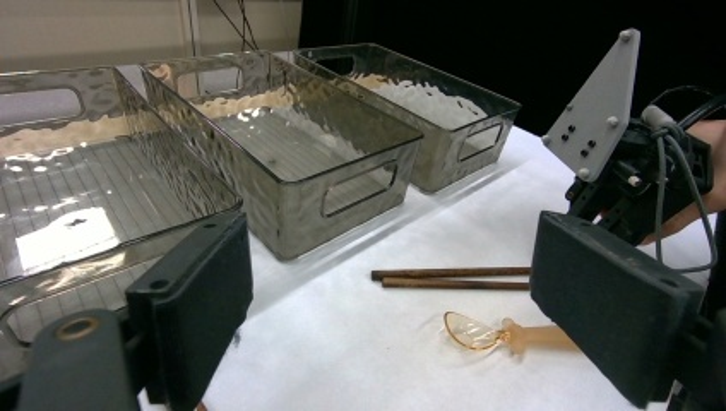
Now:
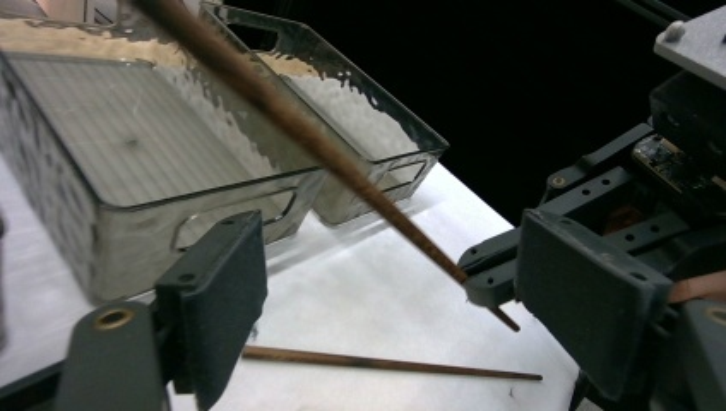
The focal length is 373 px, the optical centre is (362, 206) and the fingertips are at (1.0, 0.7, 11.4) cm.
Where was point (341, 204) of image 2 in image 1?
[434, 175]
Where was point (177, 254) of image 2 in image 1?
[324, 220]
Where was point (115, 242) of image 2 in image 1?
[290, 211]
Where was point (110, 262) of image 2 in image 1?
[288, 228]
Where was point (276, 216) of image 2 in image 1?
[387, 186]
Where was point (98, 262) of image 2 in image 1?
[281, 228]
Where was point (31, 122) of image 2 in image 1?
[227, 150]
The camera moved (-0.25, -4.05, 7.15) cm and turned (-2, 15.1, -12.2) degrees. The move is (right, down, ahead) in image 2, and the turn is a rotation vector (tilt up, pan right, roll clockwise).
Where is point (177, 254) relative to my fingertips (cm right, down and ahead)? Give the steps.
Same point in image 1: (324, 220)
Lens distortion: small
Without the rotation = (324, 220) rotated by (2, -15.1, 12.2) degrees = (219, 188)
Parallax in y = 188 - 254 = -66 px
Pixels from centre = 188 - 206 = -18 px
Depth = (focal length × move down - pixels from centre × move ahead) / parallax = (373 × (-4.05) - (-18) × 7.15) / (-66) = (-1510.65 - (-128.7)) / (-66) = -1381.95 / (-66) = 20.9 cm
Right of the camera = (x - centre x) × depth / focal length = (177 - 362) × 20.9 / 373 = -10.4 cm
Down from the camera = (y - centre y) × depth / focal length = (254 - 206) × 20.9 / 373 = 2.7 cm
From the fingertips = (right, down, depth) - fingertips = (-10.4, 2.7, 20.9) - (1.0, 0.7, 11.4) = (-11.4, 2.0, 9.5) cm
Would closing now pinch that exact spot? no
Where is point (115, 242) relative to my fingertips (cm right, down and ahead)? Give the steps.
Same point in image 1: (290, 211)
Lens distortion: small
Without the rotation = (290, 211) rotated by (2, -15.1, 12.2) degrees = (183, 170)
Parallax in y = 170 - 242 = -72 px
Pixels from centre = 170 - 206 = -36 px
Depth = (focal length × move down - pixels from centre × move ahead) / parallax = (373 × (-4.05) - (-36) × 7.15) / (-72) = (-1510.65 - (-257.4)) / (-72) = -1253.25 / (-72) = 17.4 cm
Right of the camera ≈ -11.7 cm
Down from the camera ≈ 1.7 cm
From the fingertips = (right, down, depth) - fingertips = (-11.7, 1.7, 17.4) - (1.0, 0.7, 11.4) = (-12.7, 1.0, 6.0) cm
Would closing now pinch that exact spot? no
